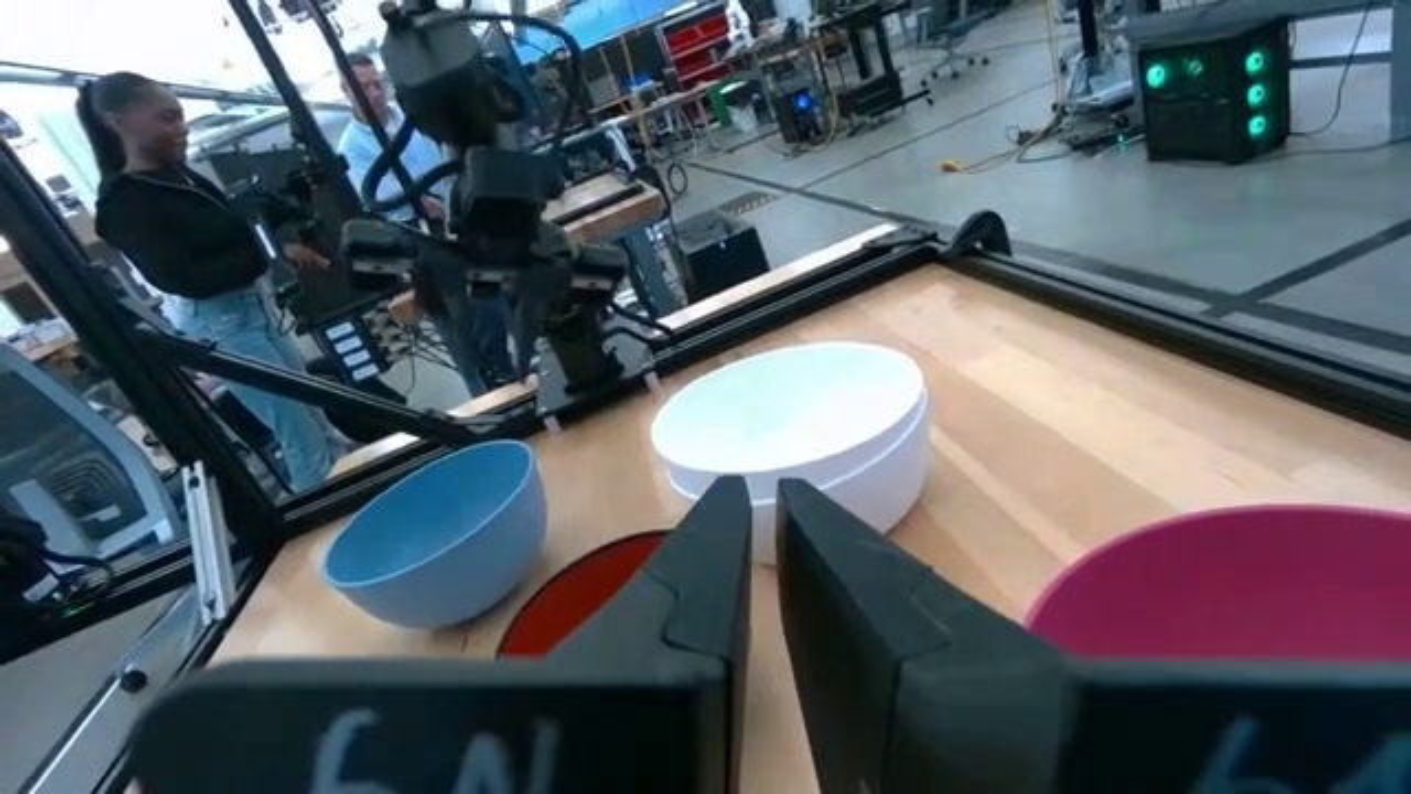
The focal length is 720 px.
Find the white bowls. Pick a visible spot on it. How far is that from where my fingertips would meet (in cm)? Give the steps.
Where the fingertips would meet: pixel (771, 515), depth: about 10.9 cm
White bowls: pixel (794, 431), depth: about 47.5 cm
Forward = object depth - fingertip depth = 47.5 - 10.9 = 36.6 cm
Right of the fingertips: about 5.1 cm
Down from the fingertips: about 0.7 cm
Straight-line distance = sqrt(forward^2 + right^2 + down^2) = sqrt(36.6^2 + 5.1^2 + 0.7^2) = 37.0 cm
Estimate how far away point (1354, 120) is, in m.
3.02
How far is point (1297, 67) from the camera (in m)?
3.25
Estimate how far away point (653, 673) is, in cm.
3.5
